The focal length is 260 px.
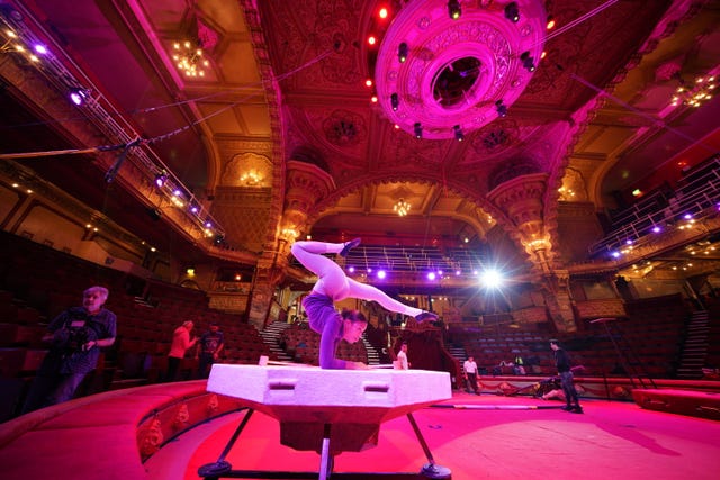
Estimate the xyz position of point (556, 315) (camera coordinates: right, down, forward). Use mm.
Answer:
(8018, 3079, 10453)

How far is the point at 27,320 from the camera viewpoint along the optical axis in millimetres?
3531

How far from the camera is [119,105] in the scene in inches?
376

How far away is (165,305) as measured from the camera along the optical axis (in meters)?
9.02

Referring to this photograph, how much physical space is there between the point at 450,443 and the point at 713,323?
39.5 ft

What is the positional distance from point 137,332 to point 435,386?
639 centimetres

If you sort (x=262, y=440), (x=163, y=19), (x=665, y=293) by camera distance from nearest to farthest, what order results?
(x=262, y=440) → (x=163, y=19) → (x=665, y=293)

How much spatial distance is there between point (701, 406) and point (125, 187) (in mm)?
13040

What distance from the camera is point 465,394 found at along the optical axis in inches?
297

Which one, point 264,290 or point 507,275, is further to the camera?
point 507,275

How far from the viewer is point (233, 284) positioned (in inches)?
464

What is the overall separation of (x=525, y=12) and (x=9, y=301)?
34.1 ft

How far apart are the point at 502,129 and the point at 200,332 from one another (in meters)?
13.3

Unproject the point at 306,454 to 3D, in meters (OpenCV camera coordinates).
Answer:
(-0.41, 1.65, 1.96)

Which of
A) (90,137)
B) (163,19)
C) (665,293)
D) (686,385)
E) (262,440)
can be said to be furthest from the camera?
(665,293)

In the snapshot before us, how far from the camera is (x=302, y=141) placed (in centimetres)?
1083

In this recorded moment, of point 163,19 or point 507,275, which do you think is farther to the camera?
point 507,275

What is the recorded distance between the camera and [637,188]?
13594 mm

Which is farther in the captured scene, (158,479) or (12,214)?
(12,214)

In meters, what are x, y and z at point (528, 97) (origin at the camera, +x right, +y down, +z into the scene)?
(6.14, -5.22, 9.34)

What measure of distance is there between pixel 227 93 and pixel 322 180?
16.5 feet

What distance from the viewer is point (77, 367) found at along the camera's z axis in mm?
2086

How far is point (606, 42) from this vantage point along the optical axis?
763cm
